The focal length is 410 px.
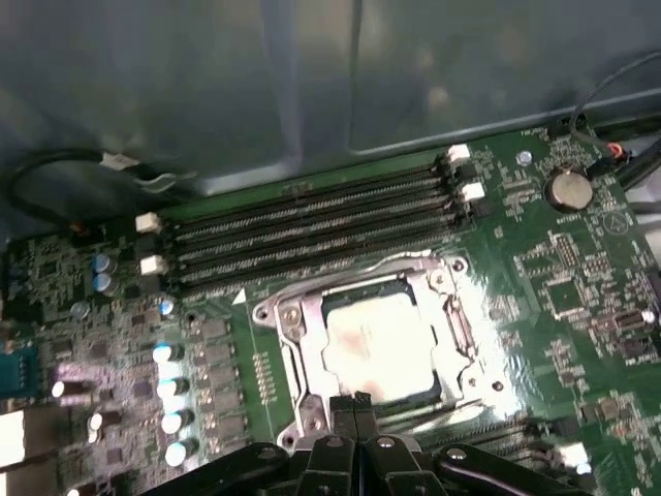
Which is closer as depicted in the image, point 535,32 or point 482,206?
point 535,32

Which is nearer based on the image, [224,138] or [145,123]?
[145,123]

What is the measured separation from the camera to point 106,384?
0.587 ft

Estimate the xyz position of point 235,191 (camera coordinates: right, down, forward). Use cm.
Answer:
(-4.6, -3.0, 20.5)

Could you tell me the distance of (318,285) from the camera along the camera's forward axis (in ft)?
0.619

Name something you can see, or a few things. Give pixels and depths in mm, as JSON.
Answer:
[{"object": "green motherboard", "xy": [578, 289], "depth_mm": 193}, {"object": "cpu", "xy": [378, 345], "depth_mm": 177}]

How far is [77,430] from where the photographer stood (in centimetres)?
17.4

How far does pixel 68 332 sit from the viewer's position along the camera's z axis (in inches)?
7.29

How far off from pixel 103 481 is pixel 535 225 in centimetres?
22.1

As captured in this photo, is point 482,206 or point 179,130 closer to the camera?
point 179,130

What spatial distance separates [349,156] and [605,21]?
0.114m

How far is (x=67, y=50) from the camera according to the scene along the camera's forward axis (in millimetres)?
111

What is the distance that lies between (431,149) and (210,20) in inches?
5.17

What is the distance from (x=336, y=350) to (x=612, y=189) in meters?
0.163

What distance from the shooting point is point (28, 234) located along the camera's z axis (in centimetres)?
19.2

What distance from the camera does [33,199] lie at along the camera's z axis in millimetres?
165

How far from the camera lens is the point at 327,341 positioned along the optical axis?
0.178 m

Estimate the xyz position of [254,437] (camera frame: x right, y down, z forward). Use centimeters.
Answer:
(-3.2, 7.9, 17.4)
